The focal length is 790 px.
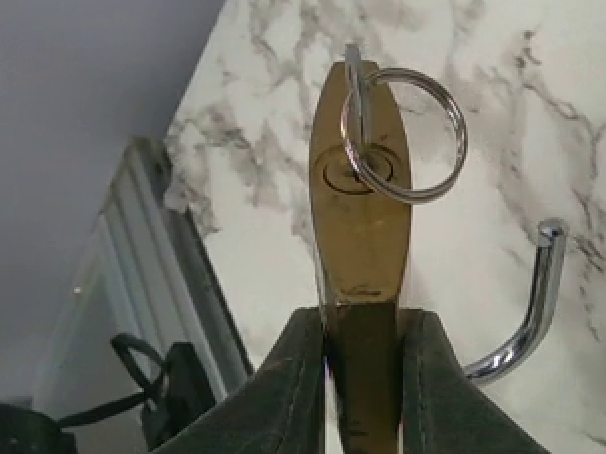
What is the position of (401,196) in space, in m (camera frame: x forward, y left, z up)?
(0.124, -0.016, 0.005)

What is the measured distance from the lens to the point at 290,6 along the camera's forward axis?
1.410 feet

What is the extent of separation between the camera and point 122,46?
1.826 ft

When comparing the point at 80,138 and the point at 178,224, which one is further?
the point at 80,138

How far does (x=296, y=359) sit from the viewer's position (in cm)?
11.6

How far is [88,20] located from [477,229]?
1.158 ft

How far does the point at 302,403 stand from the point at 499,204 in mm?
194

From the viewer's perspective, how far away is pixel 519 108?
27.5cm

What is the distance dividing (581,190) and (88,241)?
1.593ft

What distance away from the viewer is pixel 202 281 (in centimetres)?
48.0

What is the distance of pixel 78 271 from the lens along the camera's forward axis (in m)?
0.669

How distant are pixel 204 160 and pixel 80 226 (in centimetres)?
19.1

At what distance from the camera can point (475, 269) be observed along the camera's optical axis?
0.283 meters

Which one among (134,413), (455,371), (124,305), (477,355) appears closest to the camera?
(455,371)

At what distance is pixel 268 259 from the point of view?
1.359 feet

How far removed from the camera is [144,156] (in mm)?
599

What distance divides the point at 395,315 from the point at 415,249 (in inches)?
7.82

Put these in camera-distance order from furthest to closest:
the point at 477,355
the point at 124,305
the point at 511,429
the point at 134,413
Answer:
the point at 124,305 → the point at 134,413 → the point at 477,355 → the point at 511,429

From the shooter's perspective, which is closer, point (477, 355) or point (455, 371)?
point (455, 371)

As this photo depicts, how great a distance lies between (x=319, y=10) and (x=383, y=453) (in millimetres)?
310

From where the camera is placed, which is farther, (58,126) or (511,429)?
(58,126)

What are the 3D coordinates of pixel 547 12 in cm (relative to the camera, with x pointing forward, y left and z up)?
(26.9, -8.7, 7.6)

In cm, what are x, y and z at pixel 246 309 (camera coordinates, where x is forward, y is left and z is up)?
(42.6, 2.9, -4.4)
